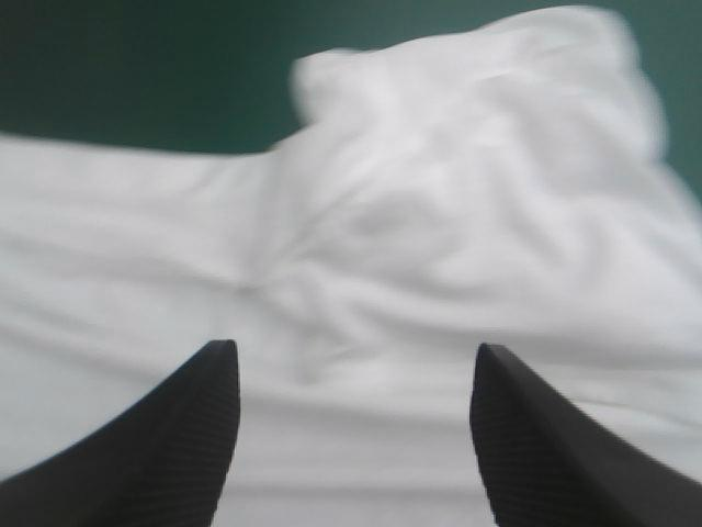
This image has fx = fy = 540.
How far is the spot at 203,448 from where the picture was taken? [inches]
about 3.8 in
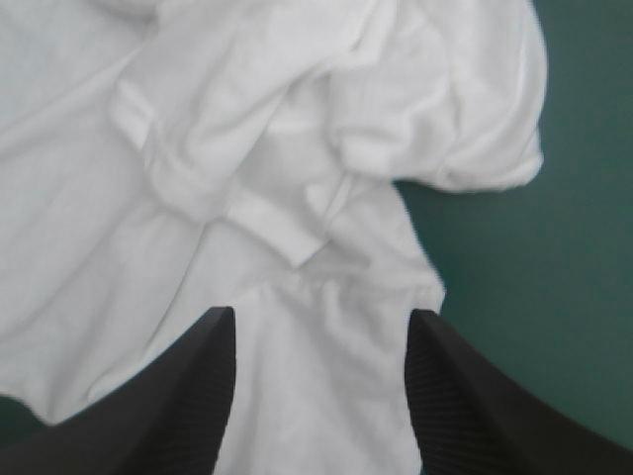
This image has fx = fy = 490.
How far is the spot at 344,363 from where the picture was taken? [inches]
about 9.6 in
